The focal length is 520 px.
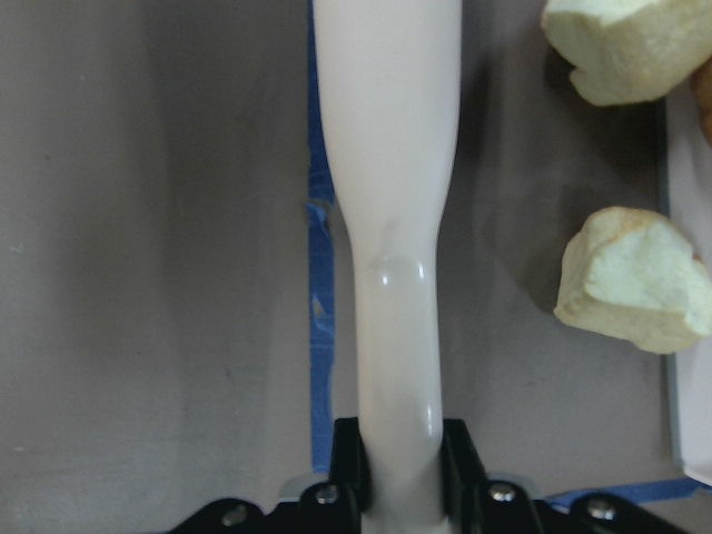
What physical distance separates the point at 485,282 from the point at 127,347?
0.474 feet

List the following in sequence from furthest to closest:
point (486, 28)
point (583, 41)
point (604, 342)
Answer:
point (604, 342) → point (486, 28) → point (583, 41)

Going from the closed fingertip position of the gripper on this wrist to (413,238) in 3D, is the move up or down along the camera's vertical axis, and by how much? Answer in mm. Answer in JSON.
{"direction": "up", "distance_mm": 66}

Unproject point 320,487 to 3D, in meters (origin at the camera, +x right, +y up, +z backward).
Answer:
(-0.008, -0.048, -0.114)

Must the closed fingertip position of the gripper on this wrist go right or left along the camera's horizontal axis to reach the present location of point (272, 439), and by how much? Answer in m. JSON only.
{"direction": "left", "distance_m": 0.048}

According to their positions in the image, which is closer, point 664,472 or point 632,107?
point 632,107

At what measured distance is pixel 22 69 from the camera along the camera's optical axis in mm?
182

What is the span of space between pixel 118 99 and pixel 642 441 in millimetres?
264

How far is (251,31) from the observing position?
192mm

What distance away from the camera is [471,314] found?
21.7 cm

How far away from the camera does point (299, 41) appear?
0.195 meters

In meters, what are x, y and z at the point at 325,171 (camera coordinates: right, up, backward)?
(-0.013, 0.038, -0.202)

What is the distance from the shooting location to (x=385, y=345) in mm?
138

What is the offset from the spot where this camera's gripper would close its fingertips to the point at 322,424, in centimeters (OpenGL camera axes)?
(-2.8, -0.6, -5.1)

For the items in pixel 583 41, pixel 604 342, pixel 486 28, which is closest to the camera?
pixel 583 41

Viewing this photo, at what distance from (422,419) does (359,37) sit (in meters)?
0.101

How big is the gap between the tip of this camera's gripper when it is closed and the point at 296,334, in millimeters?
67

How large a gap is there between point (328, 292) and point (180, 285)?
0.057 meters

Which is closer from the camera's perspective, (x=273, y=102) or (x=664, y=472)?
(x=273, y=102)

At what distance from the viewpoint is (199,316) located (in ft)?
0.654

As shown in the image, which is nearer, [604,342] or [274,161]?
[274,161]

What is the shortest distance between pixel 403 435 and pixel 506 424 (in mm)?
105

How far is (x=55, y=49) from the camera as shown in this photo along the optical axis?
18.3 centimetres

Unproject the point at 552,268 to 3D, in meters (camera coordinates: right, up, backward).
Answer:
(0.082, 0.000, -0.220)

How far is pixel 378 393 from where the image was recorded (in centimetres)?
13.8

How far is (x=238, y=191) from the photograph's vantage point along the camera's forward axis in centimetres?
19.7
